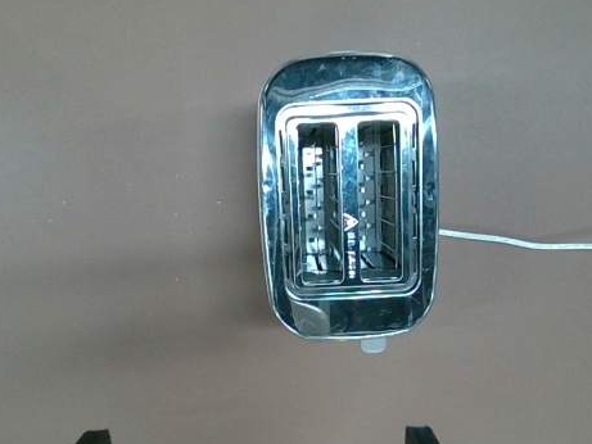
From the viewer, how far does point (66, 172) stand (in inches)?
23.79

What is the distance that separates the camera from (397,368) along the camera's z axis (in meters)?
0.632

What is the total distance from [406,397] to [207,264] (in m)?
0.310

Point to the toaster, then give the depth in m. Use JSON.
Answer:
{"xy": [349, 230], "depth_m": 0.438}

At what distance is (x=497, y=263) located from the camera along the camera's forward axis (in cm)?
62.0

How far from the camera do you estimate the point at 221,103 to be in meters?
0.601

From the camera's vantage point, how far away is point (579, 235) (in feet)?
2.025

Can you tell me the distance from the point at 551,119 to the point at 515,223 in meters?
0.130

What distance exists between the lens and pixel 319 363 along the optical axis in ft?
2.070

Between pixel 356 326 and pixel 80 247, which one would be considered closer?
pixel 356 326

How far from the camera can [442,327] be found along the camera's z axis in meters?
0.628

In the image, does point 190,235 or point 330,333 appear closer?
point 330,333

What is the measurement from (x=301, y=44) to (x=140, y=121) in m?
0.211

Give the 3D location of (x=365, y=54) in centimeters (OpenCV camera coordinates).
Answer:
(5.8, -14.1, 42.9)

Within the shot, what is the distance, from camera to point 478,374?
63.3 cm

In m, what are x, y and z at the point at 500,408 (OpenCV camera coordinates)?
(0.269, 0.246, 0.638)

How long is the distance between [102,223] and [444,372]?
474 mm
